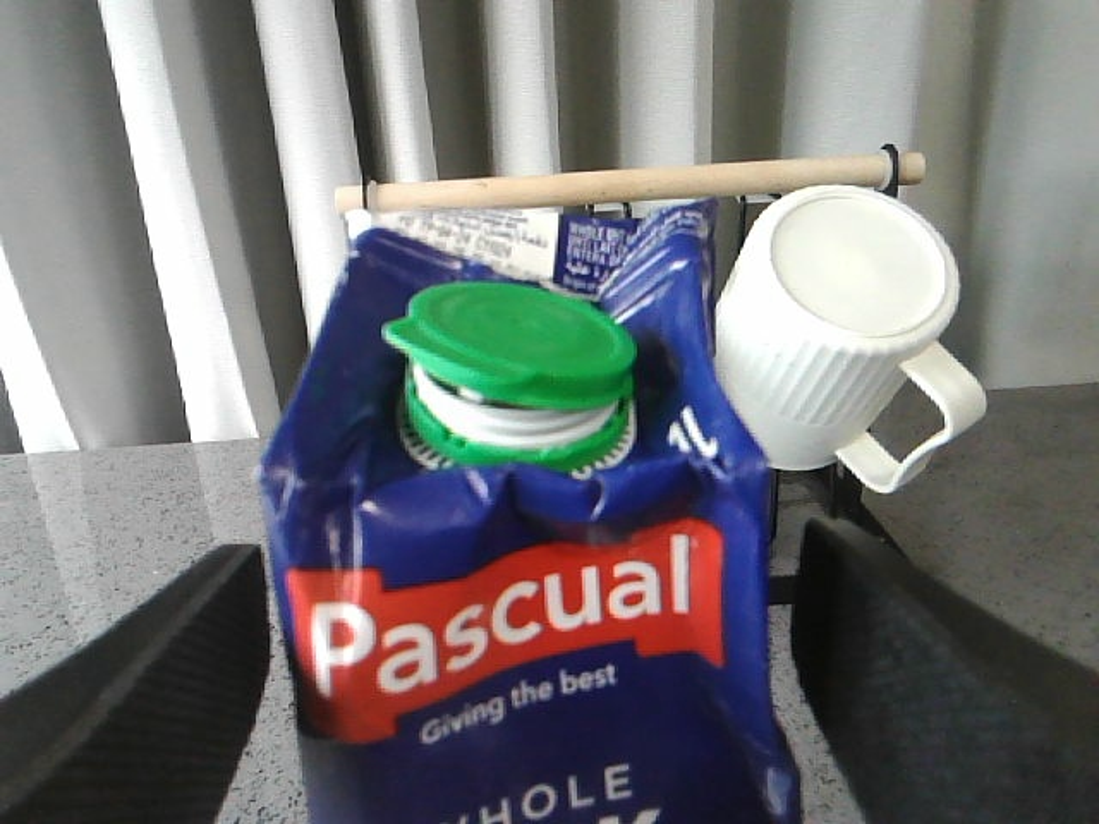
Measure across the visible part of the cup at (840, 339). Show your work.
Real span ≈ 12.4 cm
Opposite edges: (808, 187), (873, 488)
Apparent span = √((873 - 808)² + (488 - 187)²) = 308 px
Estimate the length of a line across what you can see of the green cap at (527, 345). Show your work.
Real span ≈ 3.1 cm
Opposite edges: (383, 328), (632, 359)
Apparent span = √((632 - 383)² + (359 - 328)²) = 251 px
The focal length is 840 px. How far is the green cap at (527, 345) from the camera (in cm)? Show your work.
Distance from the camera = focal length × real span / apparent span = 840 × 3.1 / 251 = 10.4 cm
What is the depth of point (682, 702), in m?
0.108
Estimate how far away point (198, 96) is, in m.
0.472
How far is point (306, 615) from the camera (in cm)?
9.4
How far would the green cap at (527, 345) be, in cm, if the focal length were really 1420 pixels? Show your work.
Distance from the camera = focal length × real span / apparent span = 1420 × 3.1 / 251 = 17.5 cm
